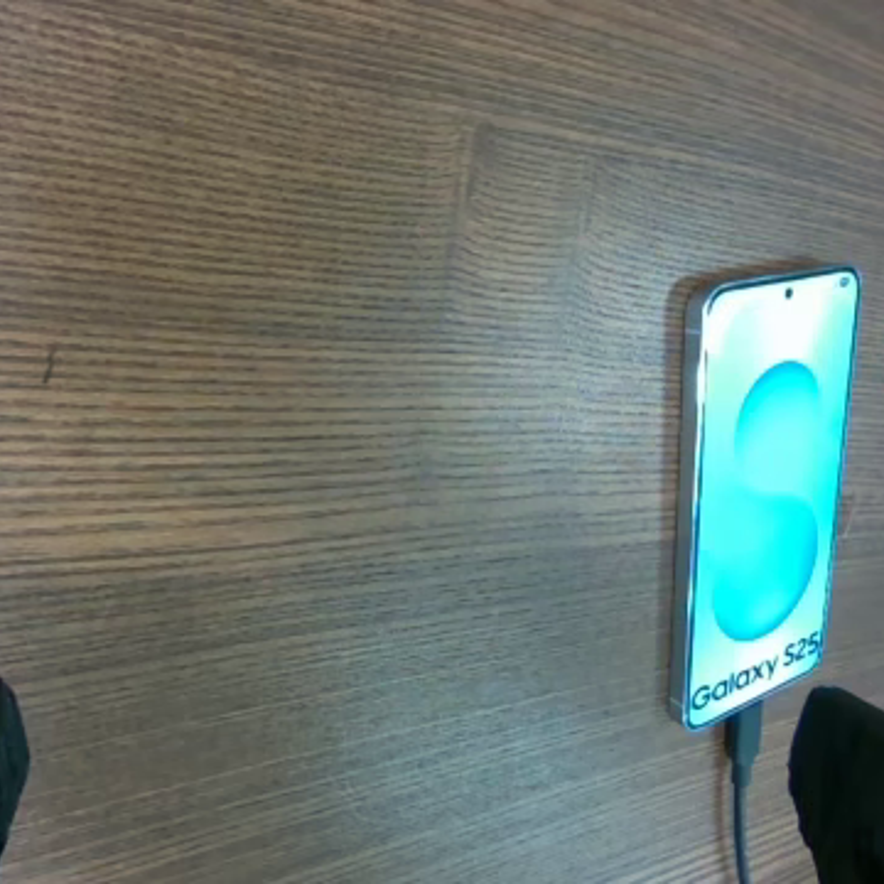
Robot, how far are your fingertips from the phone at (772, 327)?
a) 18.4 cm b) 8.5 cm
a)
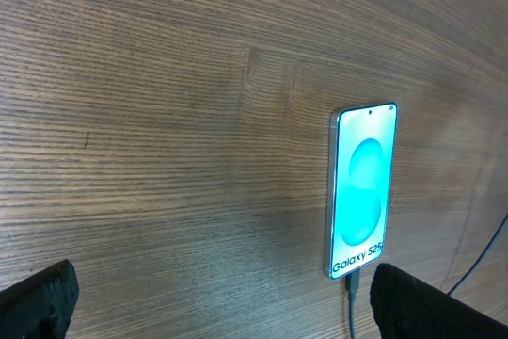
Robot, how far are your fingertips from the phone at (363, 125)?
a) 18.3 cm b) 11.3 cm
a)
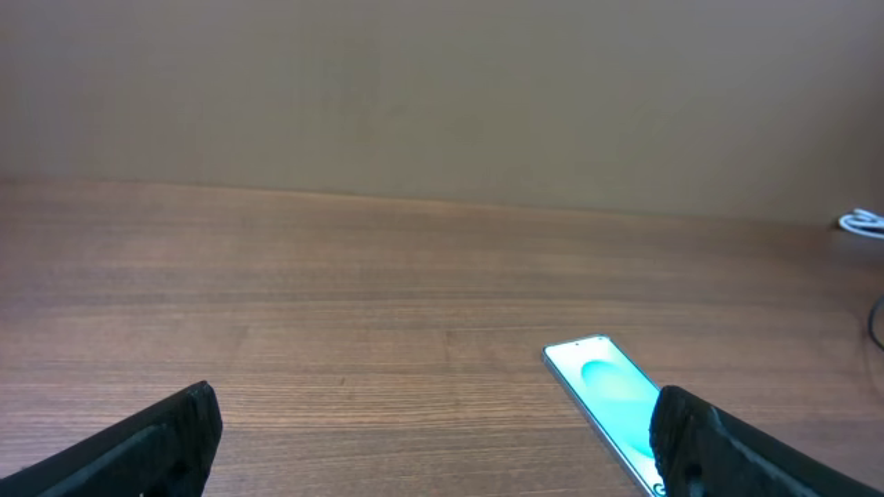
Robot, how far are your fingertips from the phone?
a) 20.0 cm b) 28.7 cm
b)
